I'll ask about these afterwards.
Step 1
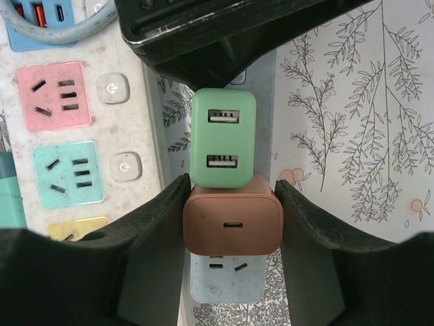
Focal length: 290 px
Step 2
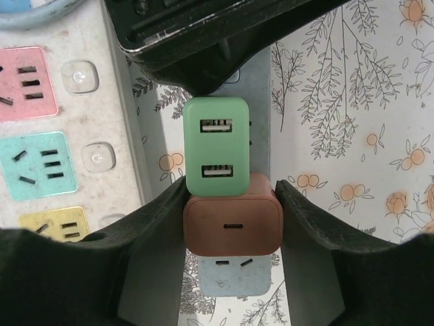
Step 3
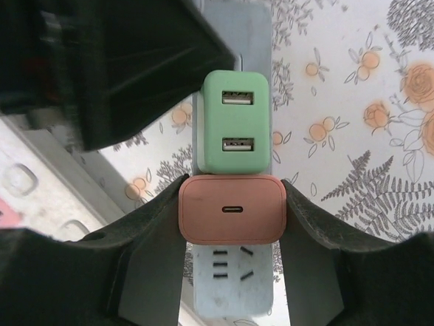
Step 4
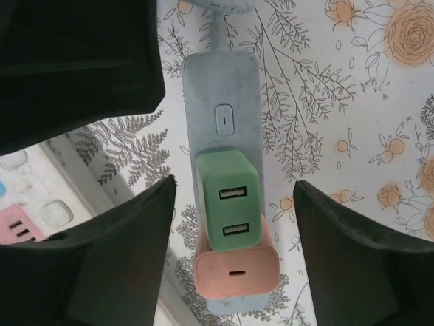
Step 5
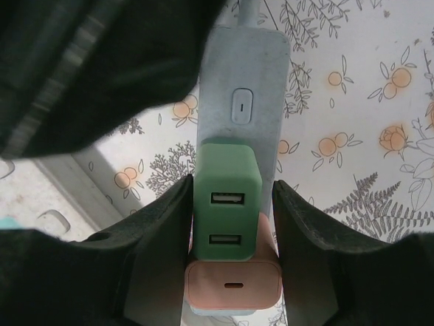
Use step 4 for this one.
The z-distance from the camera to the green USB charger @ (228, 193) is thirteen centimetres.
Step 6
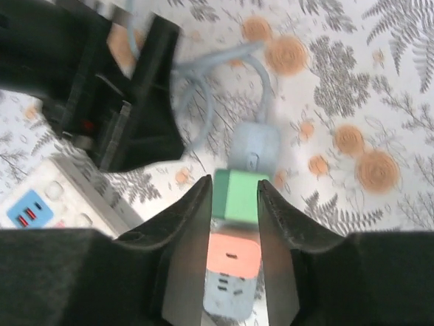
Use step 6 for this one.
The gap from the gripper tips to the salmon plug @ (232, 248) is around eight centimetres.
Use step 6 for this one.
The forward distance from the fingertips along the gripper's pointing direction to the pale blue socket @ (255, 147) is nine centimetres.
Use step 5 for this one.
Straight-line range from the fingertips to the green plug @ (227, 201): four centimetres.
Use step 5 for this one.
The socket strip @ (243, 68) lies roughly six centimetres from the fingertips.
